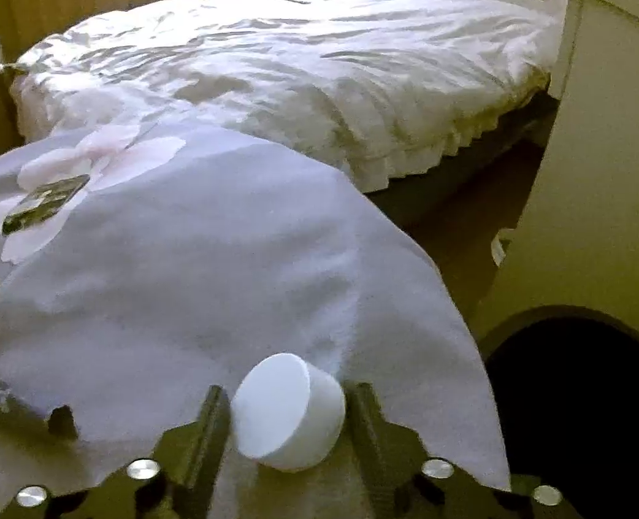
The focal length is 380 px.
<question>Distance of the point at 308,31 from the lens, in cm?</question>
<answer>115.7 centimetres</answer>
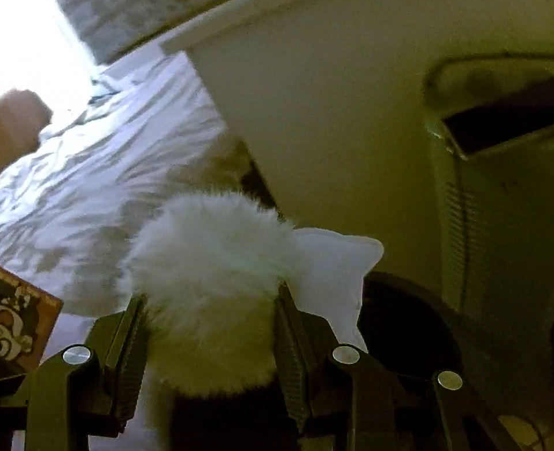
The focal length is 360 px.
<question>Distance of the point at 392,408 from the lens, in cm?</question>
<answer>6.5 centimetres</answer>
